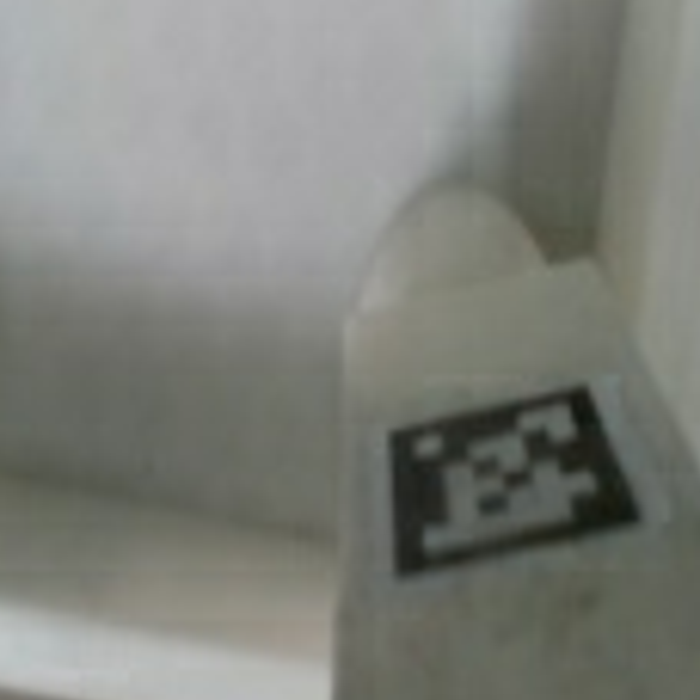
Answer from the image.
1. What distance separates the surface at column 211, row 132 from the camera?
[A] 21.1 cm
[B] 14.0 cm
B
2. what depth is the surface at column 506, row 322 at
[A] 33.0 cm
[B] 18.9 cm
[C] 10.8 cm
C
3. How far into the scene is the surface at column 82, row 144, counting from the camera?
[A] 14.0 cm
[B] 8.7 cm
A
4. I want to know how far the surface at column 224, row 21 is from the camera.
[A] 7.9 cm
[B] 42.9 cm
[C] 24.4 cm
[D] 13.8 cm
D
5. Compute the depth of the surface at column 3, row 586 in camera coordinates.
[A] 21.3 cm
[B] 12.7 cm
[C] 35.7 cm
B
